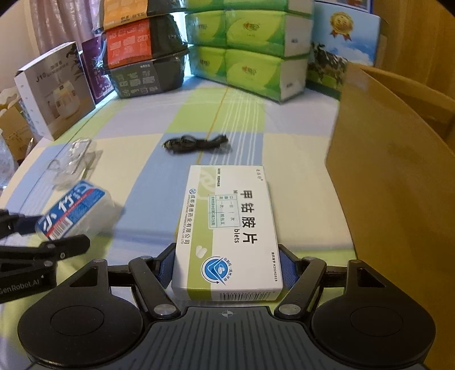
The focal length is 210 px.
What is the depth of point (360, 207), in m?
0.156
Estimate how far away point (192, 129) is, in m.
0.302
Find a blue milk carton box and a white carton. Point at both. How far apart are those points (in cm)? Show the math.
Blue milk carton box: pixel (345, 35), depth ~ 25.5 cm
White carton: pixel (226, 252), depth ~ 12.6 cm
Offset across the image ~ 38.7 cm
Depth offset = 25.5 - 12.6 = 12.9 cm
Distance = sqrt(offset across the image**2 + depth offset**2) = sqrt(38.7**2 + 12.9**2) = 40.8 cm
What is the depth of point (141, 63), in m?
0.335
